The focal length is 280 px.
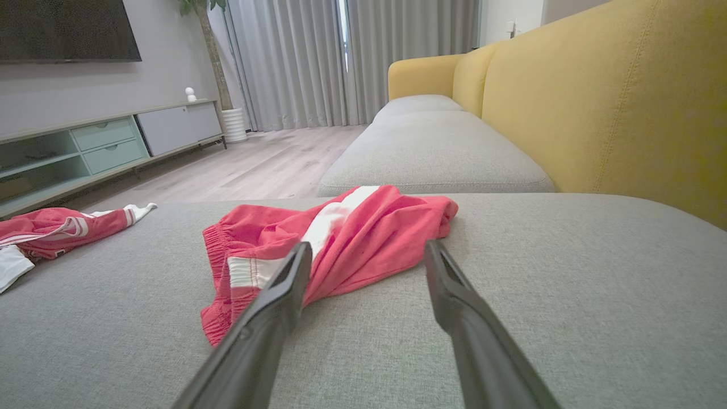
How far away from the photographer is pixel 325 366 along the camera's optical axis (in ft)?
0.641

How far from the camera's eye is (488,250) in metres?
0.291

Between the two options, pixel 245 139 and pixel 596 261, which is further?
pixel 245 139

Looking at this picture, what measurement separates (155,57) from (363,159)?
2.920 meters

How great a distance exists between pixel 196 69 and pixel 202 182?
1831mm

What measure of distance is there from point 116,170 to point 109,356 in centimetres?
223.1

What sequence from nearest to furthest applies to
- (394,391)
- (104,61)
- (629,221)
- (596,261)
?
(394,391), (596,261), (629,221), (104,61)

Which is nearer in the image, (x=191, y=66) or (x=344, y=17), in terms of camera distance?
(x=191, y=66)

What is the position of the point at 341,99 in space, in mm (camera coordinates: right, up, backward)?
(-294, 1631, -3566)

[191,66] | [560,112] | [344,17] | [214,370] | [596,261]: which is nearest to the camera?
[214,370]

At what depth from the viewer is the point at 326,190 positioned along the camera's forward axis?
0.672m

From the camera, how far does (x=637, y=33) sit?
1.405 ft

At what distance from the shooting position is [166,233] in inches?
15.60

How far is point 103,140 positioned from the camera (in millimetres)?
1770

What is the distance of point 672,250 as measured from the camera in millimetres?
277

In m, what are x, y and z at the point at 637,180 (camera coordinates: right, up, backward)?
(0.504, 0.085, -0.496)

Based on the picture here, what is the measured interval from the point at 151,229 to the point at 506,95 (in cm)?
116.6

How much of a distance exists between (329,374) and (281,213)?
7.55 inches

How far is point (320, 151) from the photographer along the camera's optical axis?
2.462 meters

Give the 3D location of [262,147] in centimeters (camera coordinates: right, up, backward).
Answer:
(-104.4, 82.3, -287.6)

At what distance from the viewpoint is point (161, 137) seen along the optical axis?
2.168 meters

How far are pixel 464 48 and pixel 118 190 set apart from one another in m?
3.572
